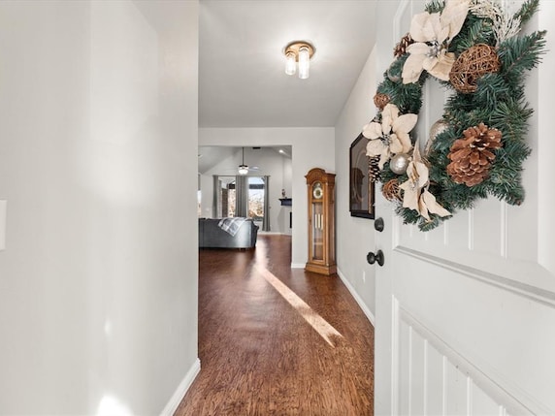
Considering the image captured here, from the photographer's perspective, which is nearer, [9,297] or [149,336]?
[9,297]

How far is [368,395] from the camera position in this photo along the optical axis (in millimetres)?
1560

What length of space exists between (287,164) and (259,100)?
700 centimetres

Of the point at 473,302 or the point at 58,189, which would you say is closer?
the point at 473,302

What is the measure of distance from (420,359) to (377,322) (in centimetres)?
31

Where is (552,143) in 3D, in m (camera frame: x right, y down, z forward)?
(0.46, -0.11, 0.45)

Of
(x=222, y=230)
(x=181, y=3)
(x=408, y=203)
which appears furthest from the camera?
(x=222, y=230)

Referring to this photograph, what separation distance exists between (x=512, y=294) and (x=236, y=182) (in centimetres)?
1078

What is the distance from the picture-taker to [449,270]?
2.32 ft

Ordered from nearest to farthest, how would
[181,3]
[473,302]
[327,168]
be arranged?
[473,302], [181,3], [327,168]

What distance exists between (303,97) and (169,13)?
2352 mm

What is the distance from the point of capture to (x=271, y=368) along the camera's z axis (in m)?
1.81

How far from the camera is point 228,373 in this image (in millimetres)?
1772

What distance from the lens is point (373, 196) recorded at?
8.12 feet

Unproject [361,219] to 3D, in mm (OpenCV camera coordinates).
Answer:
(916, 125, 2977)

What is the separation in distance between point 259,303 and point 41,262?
248 cm

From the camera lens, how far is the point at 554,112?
0.44 metres

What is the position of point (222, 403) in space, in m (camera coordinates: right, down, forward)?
(-0.29, 1.06, 1.51)

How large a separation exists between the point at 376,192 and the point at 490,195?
629 millimetres

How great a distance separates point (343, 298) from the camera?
3.17 m

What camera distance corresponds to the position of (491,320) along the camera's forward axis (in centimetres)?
57

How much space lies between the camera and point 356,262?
3.19 meters

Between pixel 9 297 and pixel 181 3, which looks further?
pixel 181 3
